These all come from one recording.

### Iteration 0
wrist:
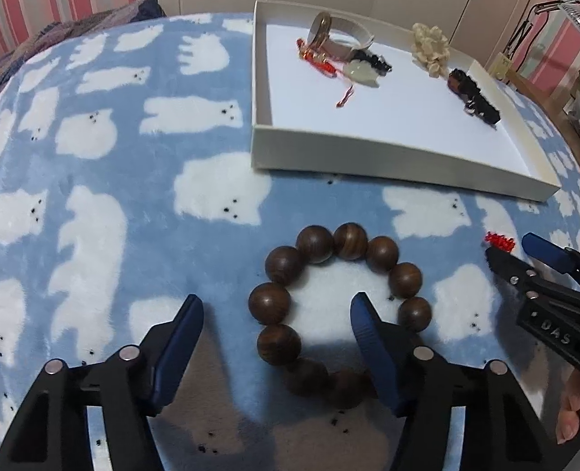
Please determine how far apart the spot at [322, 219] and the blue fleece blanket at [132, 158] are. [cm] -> 12.5
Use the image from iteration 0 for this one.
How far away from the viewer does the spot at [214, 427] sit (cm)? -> 10.1
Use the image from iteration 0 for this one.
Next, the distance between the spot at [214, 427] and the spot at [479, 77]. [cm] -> 49.1

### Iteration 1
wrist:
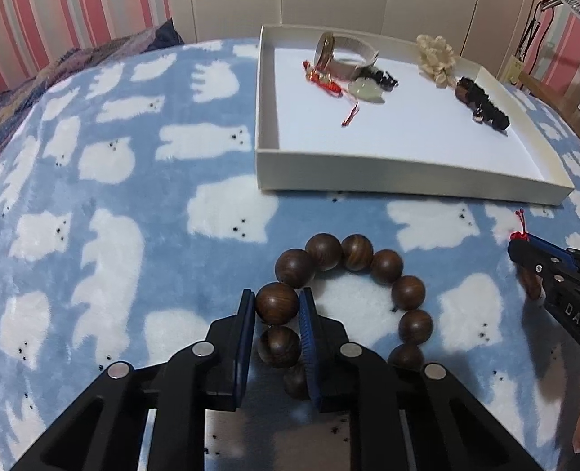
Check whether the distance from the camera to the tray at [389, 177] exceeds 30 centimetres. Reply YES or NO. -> NO
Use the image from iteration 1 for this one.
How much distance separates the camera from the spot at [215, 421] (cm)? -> 10.9
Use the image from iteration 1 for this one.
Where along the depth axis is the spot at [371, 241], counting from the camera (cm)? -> 16.6
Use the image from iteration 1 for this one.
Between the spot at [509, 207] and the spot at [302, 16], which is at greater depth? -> spot at [302, 16]
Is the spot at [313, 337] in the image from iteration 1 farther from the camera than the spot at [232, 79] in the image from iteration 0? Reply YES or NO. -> NO
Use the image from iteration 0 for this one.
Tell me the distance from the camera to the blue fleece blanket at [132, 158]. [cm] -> 15.2
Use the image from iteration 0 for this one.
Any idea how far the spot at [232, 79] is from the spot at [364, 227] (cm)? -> 16.0
